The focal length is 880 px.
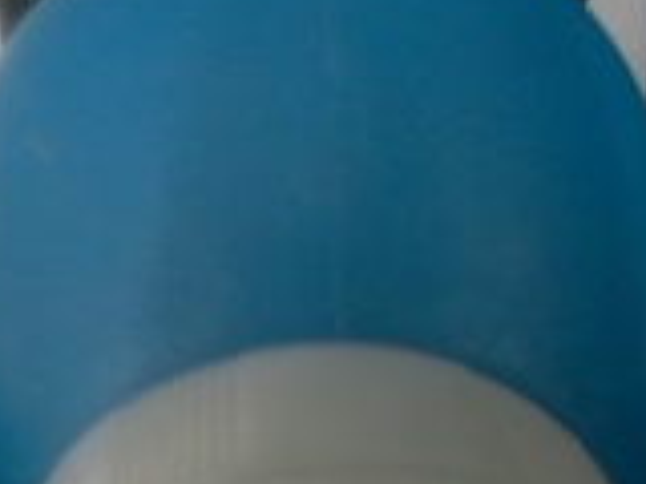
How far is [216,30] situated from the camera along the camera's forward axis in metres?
0.07

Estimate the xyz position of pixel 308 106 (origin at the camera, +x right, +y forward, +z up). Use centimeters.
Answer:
(-0.1, 7.0, 1.1)

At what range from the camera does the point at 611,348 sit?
2.98 inches

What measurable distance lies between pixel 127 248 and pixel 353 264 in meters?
0.02

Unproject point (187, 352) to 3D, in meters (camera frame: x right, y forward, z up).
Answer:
(-0.010, 0.066, -0.008)

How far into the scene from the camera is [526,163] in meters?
0.07

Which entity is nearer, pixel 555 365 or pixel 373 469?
pixel 373 469

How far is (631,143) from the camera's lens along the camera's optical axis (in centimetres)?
8.0

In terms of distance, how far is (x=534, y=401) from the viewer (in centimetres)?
7.1

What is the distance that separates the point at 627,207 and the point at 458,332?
0.066 feet

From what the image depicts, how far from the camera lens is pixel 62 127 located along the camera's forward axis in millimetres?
71

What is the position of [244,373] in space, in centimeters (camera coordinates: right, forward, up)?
(-0.6, 6.1, -0.9)

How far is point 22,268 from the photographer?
0.228 feet

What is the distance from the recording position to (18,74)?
0.07 meters

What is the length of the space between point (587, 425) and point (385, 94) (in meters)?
0.03

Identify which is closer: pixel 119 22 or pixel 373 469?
pixel 373 469

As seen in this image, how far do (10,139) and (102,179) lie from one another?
1.0 cm

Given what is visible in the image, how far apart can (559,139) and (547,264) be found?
0.01 meters

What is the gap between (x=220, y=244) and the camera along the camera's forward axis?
0.07m
